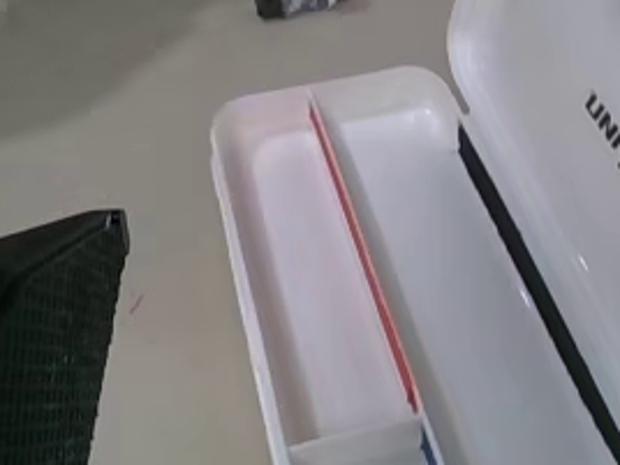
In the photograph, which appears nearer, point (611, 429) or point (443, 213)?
point (611, 429)

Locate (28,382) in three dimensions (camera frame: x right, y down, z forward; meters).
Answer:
(-0.022, 0.012, 0.076)

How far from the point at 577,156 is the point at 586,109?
15 millimetres

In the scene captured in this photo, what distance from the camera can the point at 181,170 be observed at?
328 mm

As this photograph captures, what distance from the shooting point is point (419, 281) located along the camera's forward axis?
0.282 m

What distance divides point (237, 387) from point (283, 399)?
1.5 centimetres

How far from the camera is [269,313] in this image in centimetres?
28.0

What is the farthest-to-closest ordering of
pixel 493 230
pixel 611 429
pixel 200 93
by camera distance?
pixel 200 93
pixel 493 230
pixel 611 429

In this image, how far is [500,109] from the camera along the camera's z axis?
302 millimetres

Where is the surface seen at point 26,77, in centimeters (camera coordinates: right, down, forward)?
(-11.4, -6.3, 37.3)

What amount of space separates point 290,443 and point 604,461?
3.26 inches

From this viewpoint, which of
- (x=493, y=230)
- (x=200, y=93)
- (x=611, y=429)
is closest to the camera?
(x=611, y=429)

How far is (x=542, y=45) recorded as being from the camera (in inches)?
10.68

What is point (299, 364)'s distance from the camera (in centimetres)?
26.7

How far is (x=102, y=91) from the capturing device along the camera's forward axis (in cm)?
36.3

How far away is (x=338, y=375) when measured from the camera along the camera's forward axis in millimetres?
263

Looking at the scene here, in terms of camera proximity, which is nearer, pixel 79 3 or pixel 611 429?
pixel 611 429

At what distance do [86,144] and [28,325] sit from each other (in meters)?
0.275

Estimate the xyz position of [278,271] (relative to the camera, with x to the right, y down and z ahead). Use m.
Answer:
(-0.009, 0.012, 0.290)

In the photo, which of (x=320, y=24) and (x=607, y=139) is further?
(x=320, y=24)

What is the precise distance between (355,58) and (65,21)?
0.429ft

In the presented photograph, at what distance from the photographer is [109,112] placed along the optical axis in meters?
0.353

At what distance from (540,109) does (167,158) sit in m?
0.135
